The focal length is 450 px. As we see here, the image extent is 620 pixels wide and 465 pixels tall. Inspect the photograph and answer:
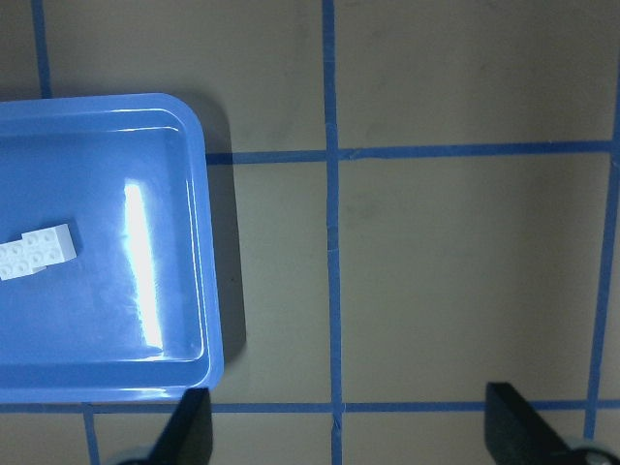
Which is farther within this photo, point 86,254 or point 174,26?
point 86,254

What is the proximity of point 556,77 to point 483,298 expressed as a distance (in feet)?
0.639

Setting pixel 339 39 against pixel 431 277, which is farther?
pixel 431 277

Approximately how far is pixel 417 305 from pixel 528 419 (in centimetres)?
29.1

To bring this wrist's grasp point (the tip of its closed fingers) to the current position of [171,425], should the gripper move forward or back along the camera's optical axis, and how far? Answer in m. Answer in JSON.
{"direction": "back", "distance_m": 0.040}

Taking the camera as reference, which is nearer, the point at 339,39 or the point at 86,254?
the point at 339,39

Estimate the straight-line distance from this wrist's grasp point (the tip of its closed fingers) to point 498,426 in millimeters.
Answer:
51

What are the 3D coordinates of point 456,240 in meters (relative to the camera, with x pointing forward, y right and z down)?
(0.395, 0.127, 0.007)

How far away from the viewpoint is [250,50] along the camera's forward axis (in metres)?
0.373

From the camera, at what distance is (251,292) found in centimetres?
41.2

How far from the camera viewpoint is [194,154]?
0.360m

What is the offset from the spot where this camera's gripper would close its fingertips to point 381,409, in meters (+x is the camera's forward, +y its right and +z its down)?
(0.268, 0.054, 0.111)

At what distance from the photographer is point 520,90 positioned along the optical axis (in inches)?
14.53

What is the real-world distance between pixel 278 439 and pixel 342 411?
70 millimetres

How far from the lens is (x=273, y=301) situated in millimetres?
413

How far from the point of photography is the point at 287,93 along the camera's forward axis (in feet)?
1.240

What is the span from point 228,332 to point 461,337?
0.215m

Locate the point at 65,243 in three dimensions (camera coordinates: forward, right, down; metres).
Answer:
(0.399, -0.219, 0.010)

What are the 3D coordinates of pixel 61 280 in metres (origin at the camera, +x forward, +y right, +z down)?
(0.418, -0.232, 0.044)

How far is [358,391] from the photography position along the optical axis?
0.426 metres

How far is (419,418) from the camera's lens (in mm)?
428

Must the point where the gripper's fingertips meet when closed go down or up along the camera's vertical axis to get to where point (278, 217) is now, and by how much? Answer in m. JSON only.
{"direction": "up", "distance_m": 0.071}

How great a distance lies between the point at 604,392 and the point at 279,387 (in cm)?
30.2

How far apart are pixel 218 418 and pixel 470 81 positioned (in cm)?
38.3

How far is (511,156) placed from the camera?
14.93 inches
